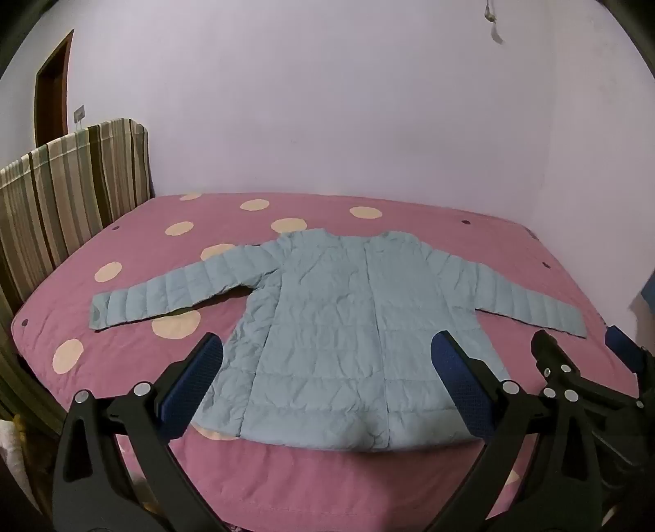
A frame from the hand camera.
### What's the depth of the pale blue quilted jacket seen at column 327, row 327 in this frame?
0.425m.

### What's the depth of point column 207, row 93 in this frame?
0.793m.

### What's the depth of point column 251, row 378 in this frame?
0.337m.

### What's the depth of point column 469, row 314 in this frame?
0.455m.

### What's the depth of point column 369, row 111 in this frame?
0.789m.

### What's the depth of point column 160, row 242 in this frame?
0.678m.

